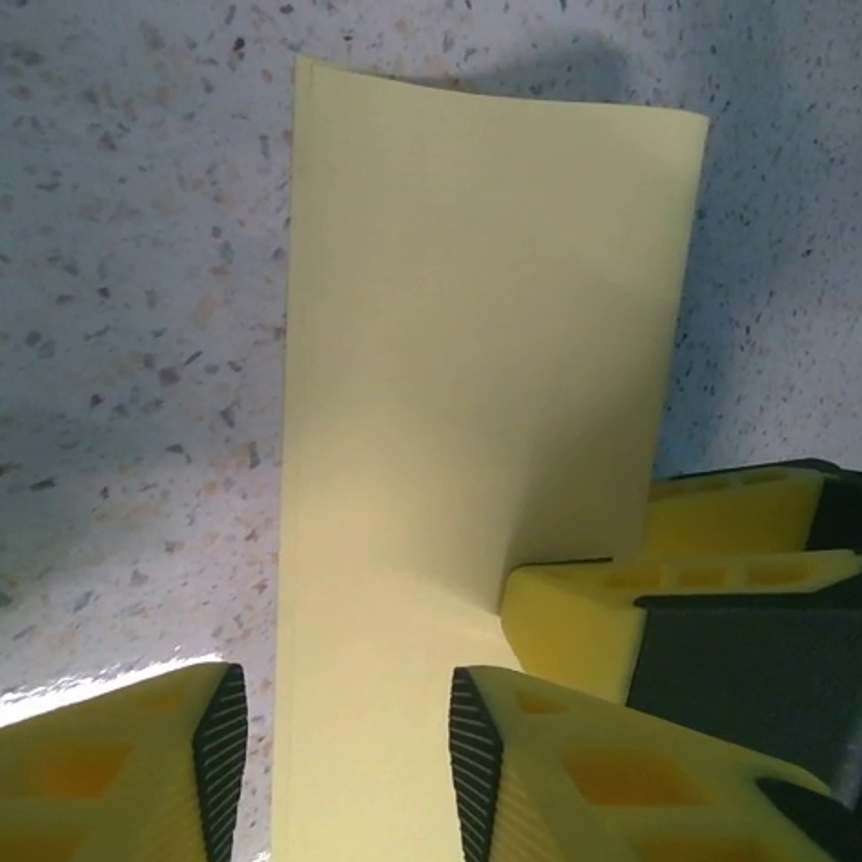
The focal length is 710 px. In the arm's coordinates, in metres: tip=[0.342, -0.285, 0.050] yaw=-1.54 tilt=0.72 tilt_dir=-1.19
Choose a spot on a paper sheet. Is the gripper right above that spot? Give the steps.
Paper sheet: pixel (491, 245)
Going straight down, the gripper lands at: (209, 593)
Offset right in the picture ≈ 0.063 m
Offset up in the picture ≈ 0.059 m
Picture right, in the arm's axes = (cos(yaw), sin(yaw)) = (cos(-1.54), sin(-1.54)) = (0.031, -1.000)
Picture up, in the arm's axes = (-sin(yaw), cos(yaw)) = (1.000, 0.031)
Move = offset right * picture right + offset up * picture up = 0.063 * (0.031, -1.000) + 0.059 * (1.000, 0.031) = (0.061, -0.061) m
Target = tip + move = (0.342, -0.285) + (0.061, -0.061) = (0.403, -0.346) m
Distance to move = sqrt(0.061^2 + (-0.061)^2) = 0.086 m
Lined up (within 0.02 m)? 0.086 >= 0.02, so no
